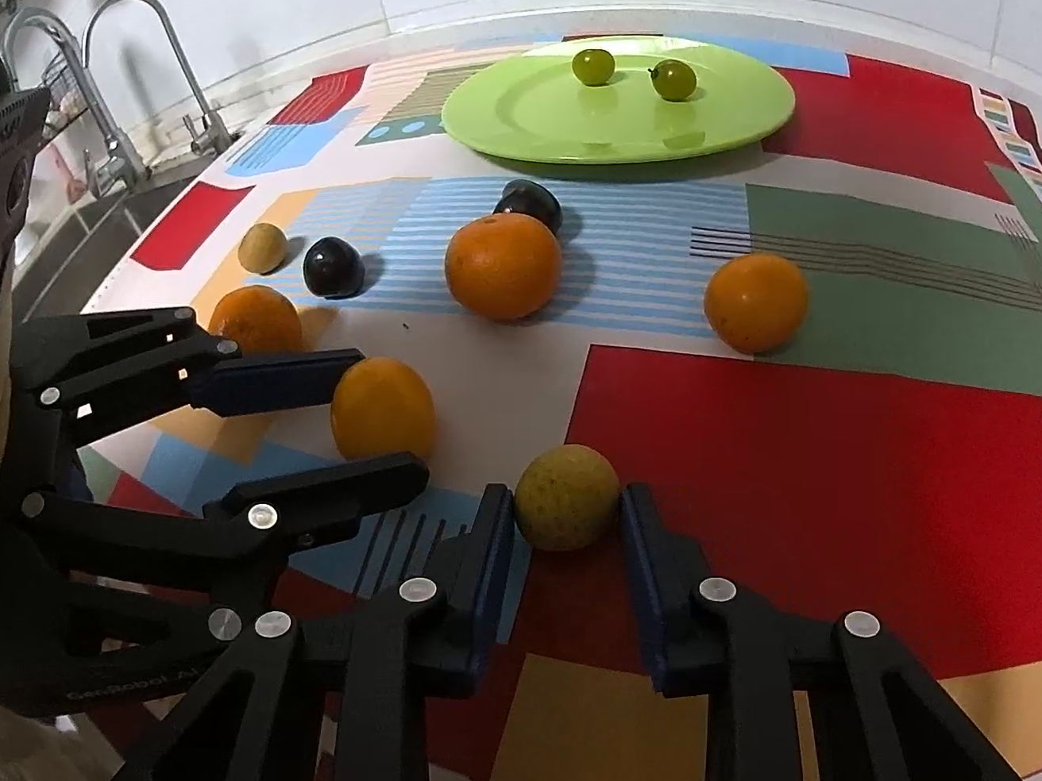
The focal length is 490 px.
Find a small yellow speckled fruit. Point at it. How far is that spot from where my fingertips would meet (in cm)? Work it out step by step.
Where the fingertips would meet: at (569, 500), depth ≈ 12.9 cm
Small yellow speckled fruit: at (567, 497), depth ≈ 10.9 cm
Forward = object depth - fingertip depth = 10.9 - 12.9 = -2.0 cm
Right of the fingertips ≈ -0.1 cm
Down from the fingertips ≈ -0.7 cm
Distance = √(forward² + right² + down²) = √((-2.0)² + (-0.1)² + (-0.7)²) = 2.1 cm
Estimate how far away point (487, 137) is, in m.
0.236
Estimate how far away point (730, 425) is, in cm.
13.8
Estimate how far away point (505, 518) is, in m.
0.106
